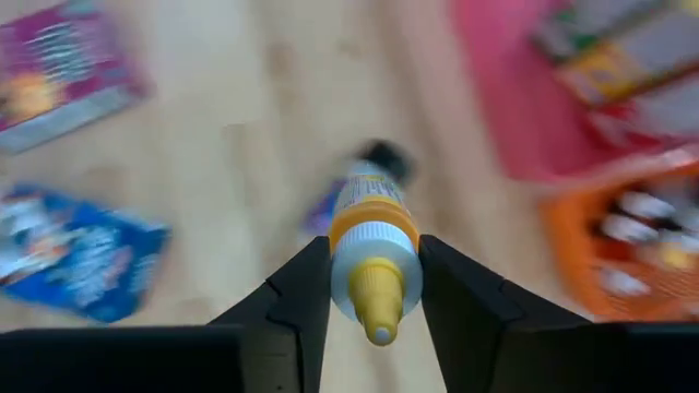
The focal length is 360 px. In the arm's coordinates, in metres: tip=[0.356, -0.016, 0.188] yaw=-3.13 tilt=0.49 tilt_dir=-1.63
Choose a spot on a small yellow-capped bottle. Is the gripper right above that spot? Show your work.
Small yellow-capped bottle: at (372, 242)
Spot straight below the gripper: (382, 256)
Error right in the image ≈ -0.004 m
Error up in the image ≈ 0.004 m
Image right, in the arm's axes = (cos(yaw), sin(yaw)) = (cos(-3.13), sin(-3.13)) = (-1.000, -0.012)
Image up, in the arm's axes = (-sin(yaw), cos(yaw)) = (0.012, -1.000)
Move = error right * image right + error up * image up = -0.004 * (-1.000, -0.012) + 0.004 * (0.012, -1.000) = (0.004, -0.004) m
Target = tip + move = (0.356, -0.016) + (0.004, -0.004) = (0.360, -0.020) m
Length of the move = sqrt(0.004^2 + (-0.004)^2) = 0.006 m
Lined up (within 0.02 m)? 0.006 < 0.02, so yes
